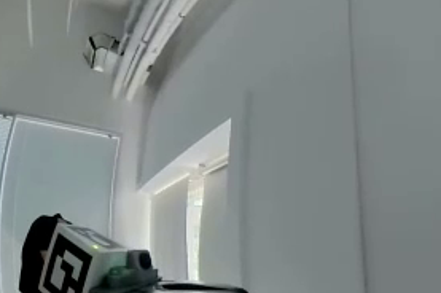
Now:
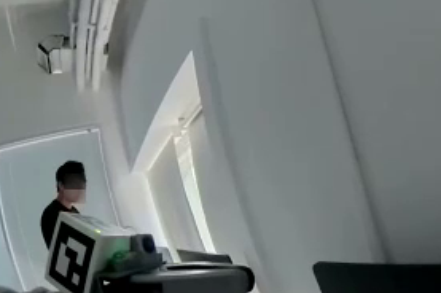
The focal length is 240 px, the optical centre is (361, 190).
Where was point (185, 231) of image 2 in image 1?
[174, 265]
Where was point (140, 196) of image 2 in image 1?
[139, 217]
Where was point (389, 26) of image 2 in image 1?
[421, 177]
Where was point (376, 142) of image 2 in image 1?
[387, 277]
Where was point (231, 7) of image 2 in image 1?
[278, 94]
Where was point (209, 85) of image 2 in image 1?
[240, 158]
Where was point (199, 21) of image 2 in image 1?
[245, 92]
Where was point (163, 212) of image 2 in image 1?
[157, 240]
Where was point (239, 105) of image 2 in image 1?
[264, 191]
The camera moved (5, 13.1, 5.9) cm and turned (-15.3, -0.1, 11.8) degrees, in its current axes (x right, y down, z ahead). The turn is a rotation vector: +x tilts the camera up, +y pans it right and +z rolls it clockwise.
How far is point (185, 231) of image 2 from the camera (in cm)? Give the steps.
In image 1: (174, 265)
Lens distortion: too large to triangulate
Depth by eye ≈ 162.6 cm
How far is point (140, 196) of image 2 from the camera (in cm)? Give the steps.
In image 1: (139, 217)
Lens distortion: too large to triangulate
Depth by eye ≈ 206.0 cm
